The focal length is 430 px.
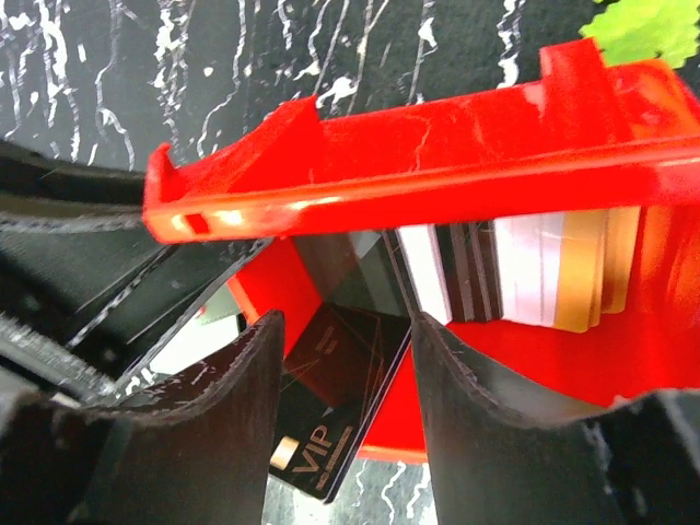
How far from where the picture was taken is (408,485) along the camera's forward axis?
0.803 ft

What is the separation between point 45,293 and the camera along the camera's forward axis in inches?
5.39

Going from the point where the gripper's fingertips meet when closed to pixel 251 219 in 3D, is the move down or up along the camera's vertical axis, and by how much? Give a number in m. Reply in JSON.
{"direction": "up", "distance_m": 0.031}

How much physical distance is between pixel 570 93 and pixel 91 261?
14.8cm

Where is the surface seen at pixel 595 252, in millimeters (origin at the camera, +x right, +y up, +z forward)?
(84, 5, 149)

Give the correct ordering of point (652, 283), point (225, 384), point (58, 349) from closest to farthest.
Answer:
point (225, 384), point (58, 349), point (652, 283)

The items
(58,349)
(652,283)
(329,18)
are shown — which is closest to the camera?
(58,349)

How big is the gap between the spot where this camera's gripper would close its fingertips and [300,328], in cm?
6.7

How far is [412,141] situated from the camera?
0.129m

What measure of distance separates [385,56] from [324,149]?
8.1 cm

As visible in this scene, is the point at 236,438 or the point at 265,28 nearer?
the point at 236,438

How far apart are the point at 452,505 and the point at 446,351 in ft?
0.110

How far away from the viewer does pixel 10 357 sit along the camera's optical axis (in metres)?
0.128

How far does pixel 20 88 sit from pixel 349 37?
10.05 inches

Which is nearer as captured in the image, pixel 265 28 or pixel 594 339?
pixel 594 339

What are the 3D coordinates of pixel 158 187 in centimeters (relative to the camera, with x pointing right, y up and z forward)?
(-5.9, 2.4, 12.9)

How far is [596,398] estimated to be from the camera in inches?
6.17

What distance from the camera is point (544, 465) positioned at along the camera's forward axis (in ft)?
0.174

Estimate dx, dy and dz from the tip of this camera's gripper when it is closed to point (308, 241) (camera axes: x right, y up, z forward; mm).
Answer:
(-20, 32, 53)

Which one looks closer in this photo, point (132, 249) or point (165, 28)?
point (132, 249)

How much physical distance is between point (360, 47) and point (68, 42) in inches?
8.08

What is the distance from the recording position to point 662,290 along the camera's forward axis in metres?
0.158

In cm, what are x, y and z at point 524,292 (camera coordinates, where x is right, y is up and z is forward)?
(6.9, -1.0, 17.4)

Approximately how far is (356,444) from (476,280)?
82 millimetres

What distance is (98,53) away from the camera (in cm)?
26.5

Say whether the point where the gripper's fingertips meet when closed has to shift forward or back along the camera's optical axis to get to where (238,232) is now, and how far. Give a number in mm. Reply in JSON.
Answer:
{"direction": "back", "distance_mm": 43}

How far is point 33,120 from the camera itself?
0.302 meters
